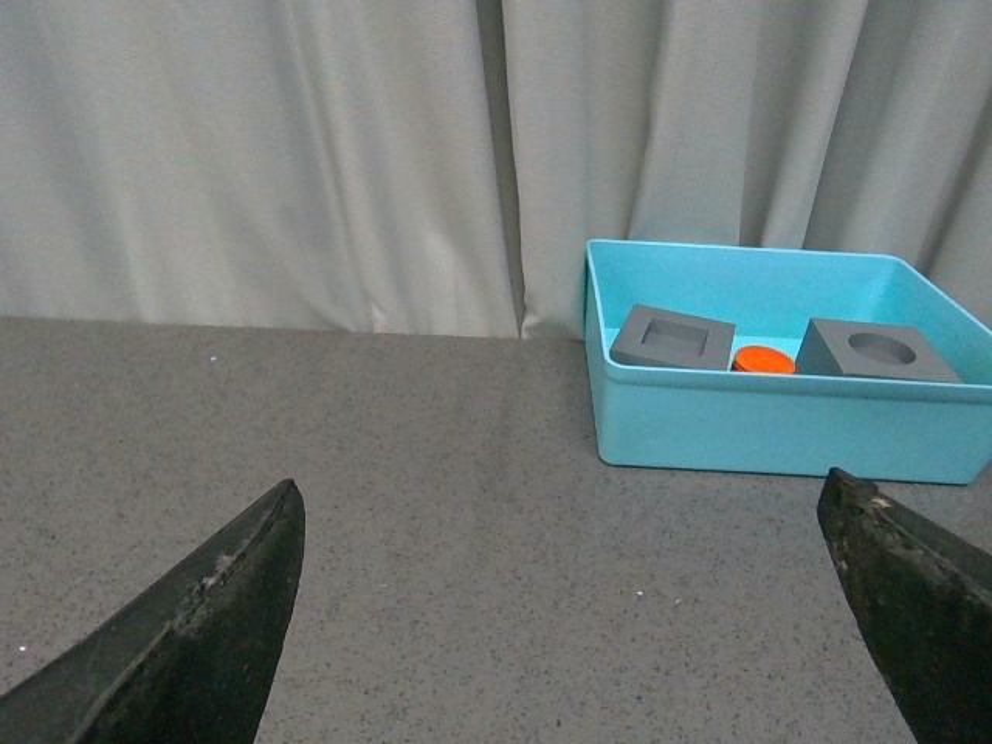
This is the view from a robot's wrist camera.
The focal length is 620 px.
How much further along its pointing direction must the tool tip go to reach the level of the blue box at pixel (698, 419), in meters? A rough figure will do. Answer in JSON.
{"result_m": 0.31}
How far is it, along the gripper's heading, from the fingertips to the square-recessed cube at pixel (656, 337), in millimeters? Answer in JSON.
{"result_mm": 398}
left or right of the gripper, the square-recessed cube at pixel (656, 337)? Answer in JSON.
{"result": "right"}
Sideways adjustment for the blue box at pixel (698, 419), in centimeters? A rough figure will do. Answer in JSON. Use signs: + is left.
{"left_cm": -14}
